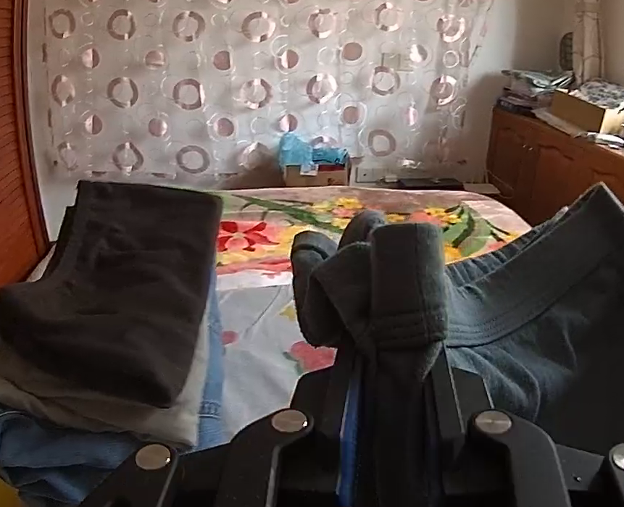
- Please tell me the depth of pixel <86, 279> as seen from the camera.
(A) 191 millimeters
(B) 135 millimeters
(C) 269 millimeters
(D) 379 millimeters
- C
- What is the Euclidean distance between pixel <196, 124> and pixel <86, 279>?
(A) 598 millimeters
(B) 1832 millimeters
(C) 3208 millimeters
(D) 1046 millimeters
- B
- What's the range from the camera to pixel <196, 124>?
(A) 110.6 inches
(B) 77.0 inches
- B
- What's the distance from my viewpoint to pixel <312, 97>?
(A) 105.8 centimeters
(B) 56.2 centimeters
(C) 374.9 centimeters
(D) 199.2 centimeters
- D
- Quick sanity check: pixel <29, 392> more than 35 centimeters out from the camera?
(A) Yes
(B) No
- B
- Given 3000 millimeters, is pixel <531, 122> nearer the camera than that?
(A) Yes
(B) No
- A
